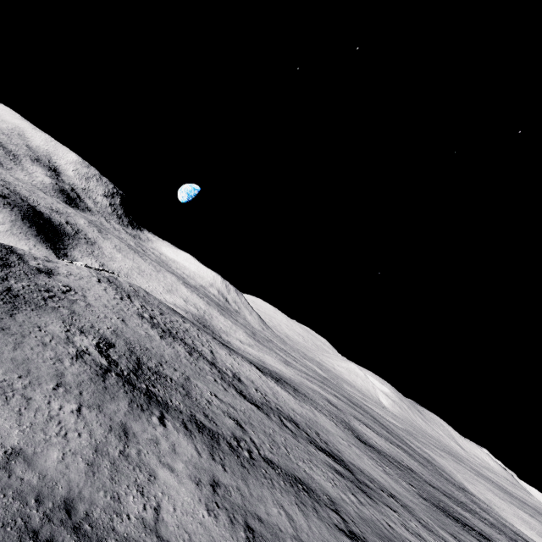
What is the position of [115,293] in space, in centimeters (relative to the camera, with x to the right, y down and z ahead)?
(-2068, 299, 3606)

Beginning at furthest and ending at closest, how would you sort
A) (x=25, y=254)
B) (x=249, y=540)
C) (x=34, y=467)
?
(x=25, y=254) → (x=249, y=540) → (x=34, y=467)

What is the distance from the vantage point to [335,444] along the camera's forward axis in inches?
1257

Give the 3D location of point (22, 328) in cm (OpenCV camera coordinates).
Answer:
(-1378, 317, 1502)

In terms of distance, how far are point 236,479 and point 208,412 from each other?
249 inches

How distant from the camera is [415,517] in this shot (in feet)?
73.9

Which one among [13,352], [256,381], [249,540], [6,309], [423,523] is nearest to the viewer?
[249,540]

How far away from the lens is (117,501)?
26.8 ft

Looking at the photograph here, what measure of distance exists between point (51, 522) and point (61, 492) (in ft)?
3.26

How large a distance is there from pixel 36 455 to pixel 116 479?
247 centimetres

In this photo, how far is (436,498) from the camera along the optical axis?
119 feet

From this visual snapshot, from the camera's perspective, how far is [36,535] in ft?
20.0

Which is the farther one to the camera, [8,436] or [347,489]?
[347,489]

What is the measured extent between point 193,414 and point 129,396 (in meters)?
4.20

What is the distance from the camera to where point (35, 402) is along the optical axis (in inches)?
392

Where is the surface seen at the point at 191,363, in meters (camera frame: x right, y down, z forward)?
(-8.19, 9.59, 28.03)

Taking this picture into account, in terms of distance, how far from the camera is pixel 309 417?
3703cm

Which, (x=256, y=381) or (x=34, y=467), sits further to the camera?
(x=256, y=381)

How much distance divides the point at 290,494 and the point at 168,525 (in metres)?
8.25

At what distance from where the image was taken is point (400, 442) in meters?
79.1

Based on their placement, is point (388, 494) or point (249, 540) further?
point (388, 494)

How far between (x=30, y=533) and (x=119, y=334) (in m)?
18.7

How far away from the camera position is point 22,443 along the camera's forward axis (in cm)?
812
